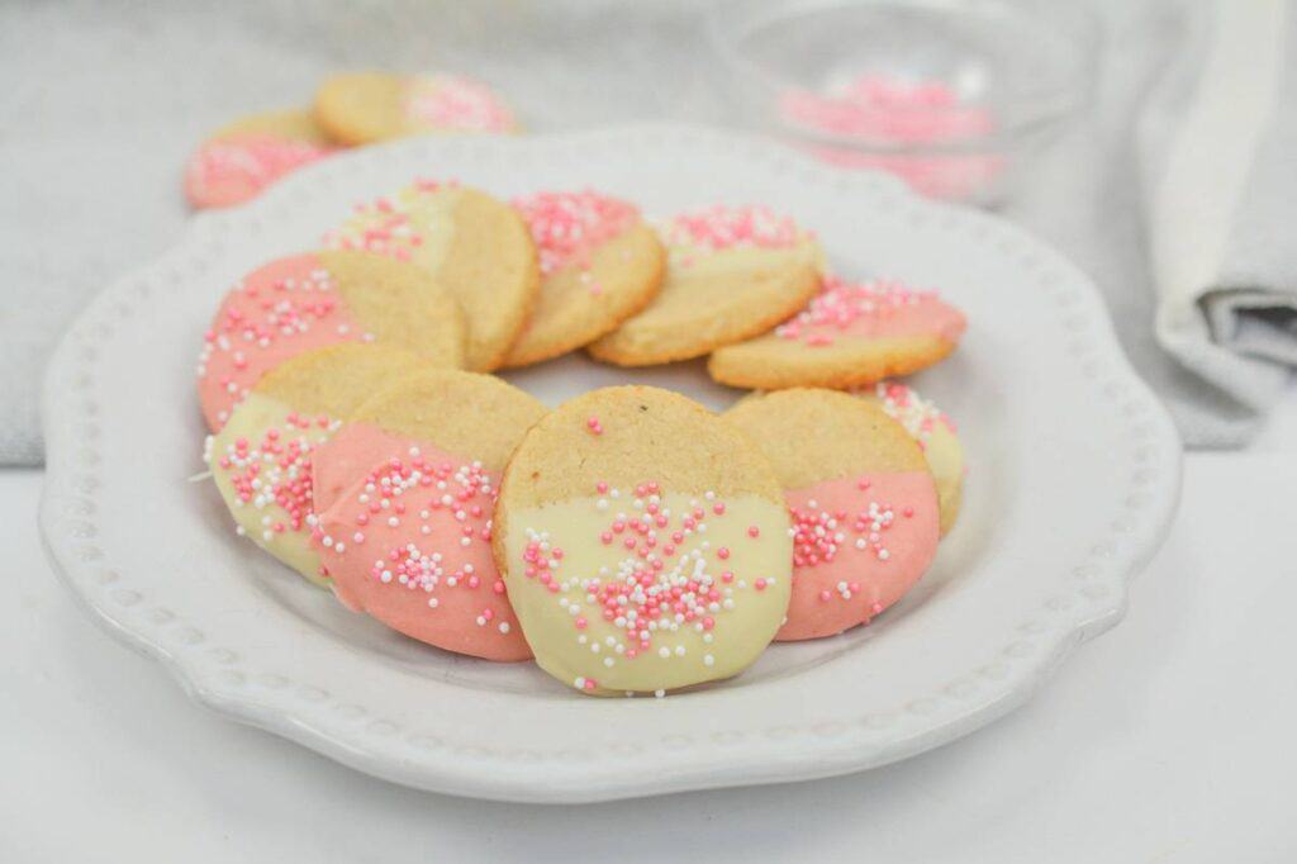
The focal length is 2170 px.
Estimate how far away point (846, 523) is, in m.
0.423
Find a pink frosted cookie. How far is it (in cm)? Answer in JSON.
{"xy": [424, 508], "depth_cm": 41.2}
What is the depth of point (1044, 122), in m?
0.562
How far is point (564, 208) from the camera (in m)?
0.506
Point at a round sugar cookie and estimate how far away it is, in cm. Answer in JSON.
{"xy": [642, 542], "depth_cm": 40.0}
